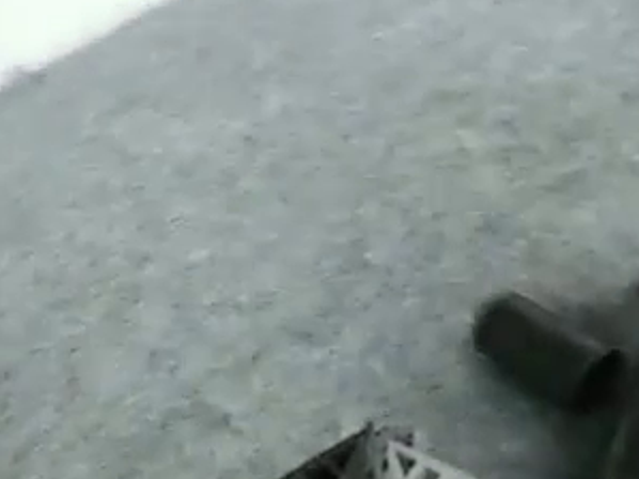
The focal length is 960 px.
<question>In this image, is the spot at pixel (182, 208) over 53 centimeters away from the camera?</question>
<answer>no</answer>
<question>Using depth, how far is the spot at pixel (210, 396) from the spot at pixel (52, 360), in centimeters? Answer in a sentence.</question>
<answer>As the crow flies, the spot at pixel (210, 396) to the spot at pixel (52, 360) is 6.3 centimeters.</answer>
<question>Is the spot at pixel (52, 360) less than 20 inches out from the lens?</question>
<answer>yes</answer>
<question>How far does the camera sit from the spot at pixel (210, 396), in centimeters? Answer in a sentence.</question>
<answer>The camera is separated from the spot at pixel (210, 396) by 26.8 centimeters.</answer>
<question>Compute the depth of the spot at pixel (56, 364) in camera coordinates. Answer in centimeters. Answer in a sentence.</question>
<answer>Along the camera's viewing axis, the spot at pixel (56, 364) is 30.3 centimeters out.</answer>
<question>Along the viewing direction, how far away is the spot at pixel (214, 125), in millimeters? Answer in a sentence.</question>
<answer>The spot at pixel (214, 125) is at a depth of 363 millimeters.</answer>
